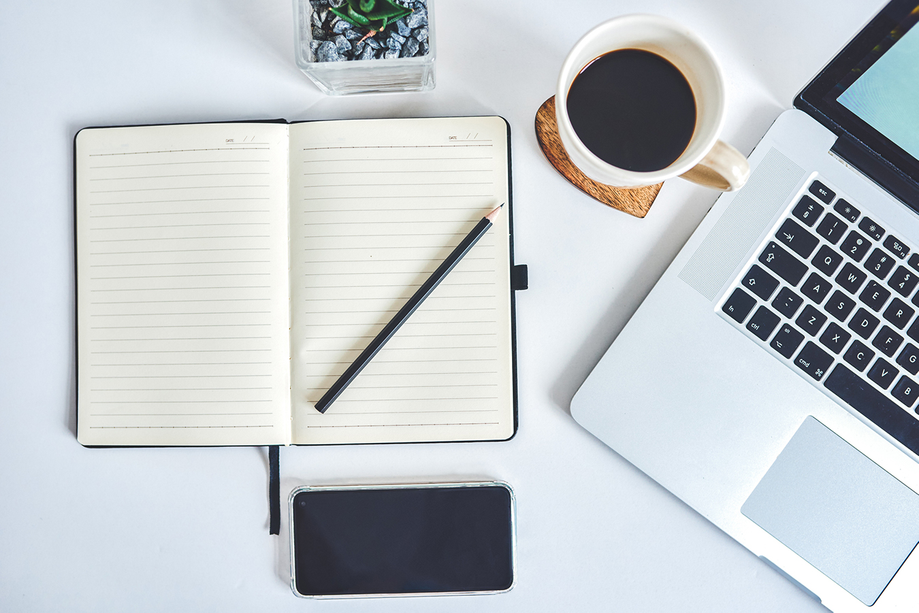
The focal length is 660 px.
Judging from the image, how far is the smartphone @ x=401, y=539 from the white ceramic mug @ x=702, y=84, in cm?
About 33.7 cm

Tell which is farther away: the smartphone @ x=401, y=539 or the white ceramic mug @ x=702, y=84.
The smartphone

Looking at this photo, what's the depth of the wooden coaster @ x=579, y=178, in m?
About 0.438 m

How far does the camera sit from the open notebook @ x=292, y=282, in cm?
About 43.6 cm

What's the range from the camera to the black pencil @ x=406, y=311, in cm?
About 42.6 cm

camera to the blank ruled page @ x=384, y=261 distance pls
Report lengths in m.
About 0.434 m

